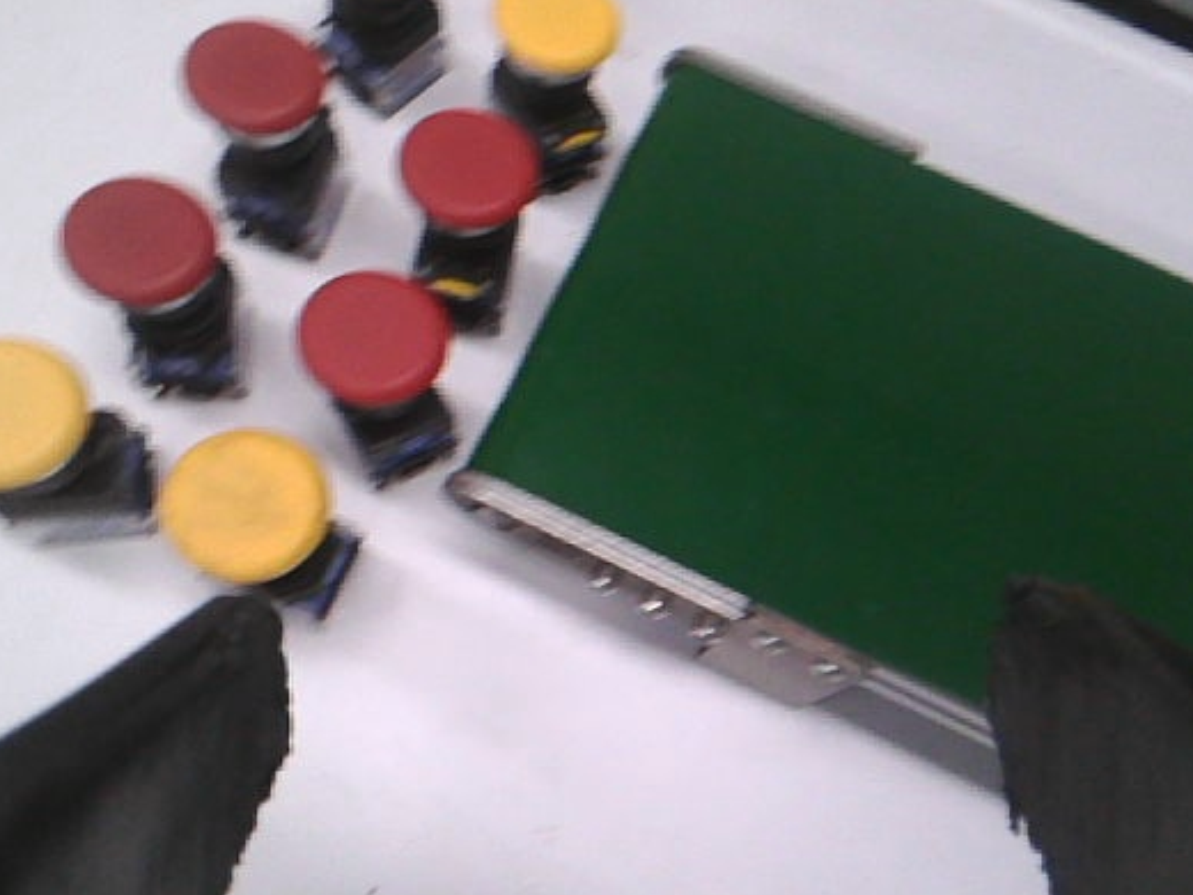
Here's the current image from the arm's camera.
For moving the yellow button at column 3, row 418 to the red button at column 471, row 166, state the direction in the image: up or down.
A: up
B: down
A: up
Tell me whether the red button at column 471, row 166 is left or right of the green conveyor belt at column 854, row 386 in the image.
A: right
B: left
B: left
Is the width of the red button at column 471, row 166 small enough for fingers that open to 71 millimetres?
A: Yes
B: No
A: Yes
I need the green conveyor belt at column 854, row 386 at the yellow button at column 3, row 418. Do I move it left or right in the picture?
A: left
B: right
A: left
